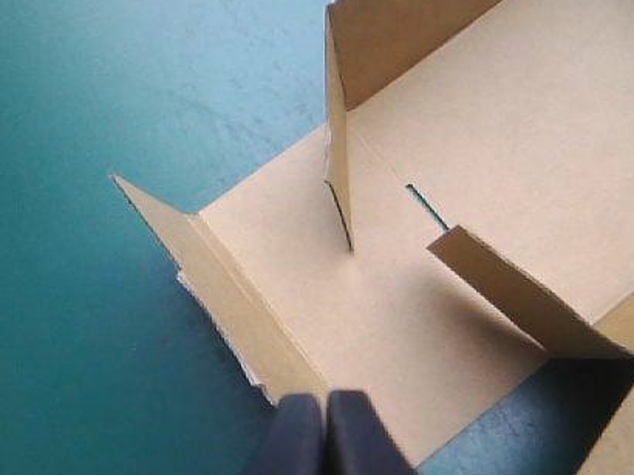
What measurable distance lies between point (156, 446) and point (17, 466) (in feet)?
0.204

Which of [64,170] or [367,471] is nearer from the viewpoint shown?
[367,471]

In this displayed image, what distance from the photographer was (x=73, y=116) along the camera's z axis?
0.397 metres

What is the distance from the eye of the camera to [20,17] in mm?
417

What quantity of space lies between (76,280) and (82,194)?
0.045m

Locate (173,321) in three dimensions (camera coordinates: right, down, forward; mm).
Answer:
(-68, 40, 361)

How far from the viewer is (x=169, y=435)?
1.129ft

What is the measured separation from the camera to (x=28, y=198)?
383 mm

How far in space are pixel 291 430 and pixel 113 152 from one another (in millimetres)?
314

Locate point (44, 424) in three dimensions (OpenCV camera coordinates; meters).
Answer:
(-0.124, 0.085, 0.348)

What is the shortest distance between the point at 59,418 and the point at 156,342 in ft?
0.178

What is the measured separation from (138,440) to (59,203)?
12.4 cm

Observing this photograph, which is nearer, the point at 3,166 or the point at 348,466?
the point at 348,466

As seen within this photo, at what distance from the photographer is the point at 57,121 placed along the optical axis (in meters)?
0.396

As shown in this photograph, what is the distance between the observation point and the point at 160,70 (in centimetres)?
40.4

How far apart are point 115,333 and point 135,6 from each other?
0.180 metres

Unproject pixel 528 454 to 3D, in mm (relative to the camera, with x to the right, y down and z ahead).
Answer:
(94, 96, 340)

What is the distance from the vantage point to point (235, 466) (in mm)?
339

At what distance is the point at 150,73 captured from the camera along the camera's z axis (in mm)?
404

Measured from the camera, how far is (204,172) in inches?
15.12
